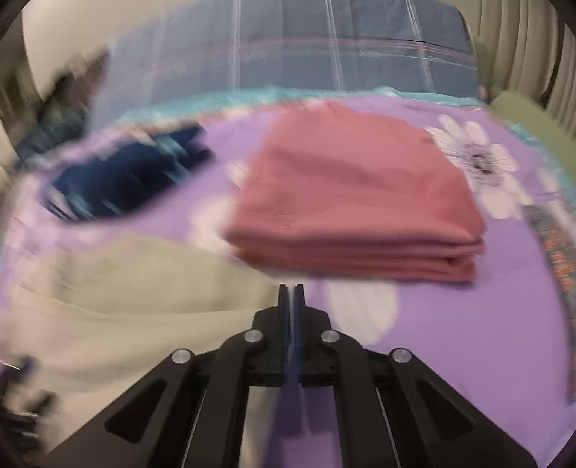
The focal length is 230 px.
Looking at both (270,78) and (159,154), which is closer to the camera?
(159,154)

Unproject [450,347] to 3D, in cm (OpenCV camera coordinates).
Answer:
(11.1, 7.8, 11.5)

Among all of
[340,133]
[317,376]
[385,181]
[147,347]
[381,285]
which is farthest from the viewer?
[340,133]

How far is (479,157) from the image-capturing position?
0.958 ft

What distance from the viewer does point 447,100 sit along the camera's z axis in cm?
51.7

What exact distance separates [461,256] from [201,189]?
26.4cm

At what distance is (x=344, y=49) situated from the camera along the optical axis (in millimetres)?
538

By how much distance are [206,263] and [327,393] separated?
0.126m

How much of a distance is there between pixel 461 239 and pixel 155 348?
0.221 m

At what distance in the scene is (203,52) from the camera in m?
0.530

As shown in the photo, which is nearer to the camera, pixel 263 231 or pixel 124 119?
pixel 263 231

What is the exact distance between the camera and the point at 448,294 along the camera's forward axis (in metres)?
0.141

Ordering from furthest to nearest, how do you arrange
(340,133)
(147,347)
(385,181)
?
1. (340,133)
2. (385,181)
3. (147,347)

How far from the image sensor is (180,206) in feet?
0.750

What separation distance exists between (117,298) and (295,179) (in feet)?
0.609

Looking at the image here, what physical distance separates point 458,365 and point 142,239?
11.16 inches

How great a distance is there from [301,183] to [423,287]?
123mm

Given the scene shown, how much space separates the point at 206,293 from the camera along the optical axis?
0.499 feet

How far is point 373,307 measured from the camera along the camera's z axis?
0.143 meters

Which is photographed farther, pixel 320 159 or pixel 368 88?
pixel 368 88

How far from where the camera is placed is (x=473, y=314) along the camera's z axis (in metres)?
0.125

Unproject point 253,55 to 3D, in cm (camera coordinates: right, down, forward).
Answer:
(-10.7, -53.9, 53.9)

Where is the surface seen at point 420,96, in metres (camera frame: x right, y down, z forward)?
(0.409, -0.426, 0.536)
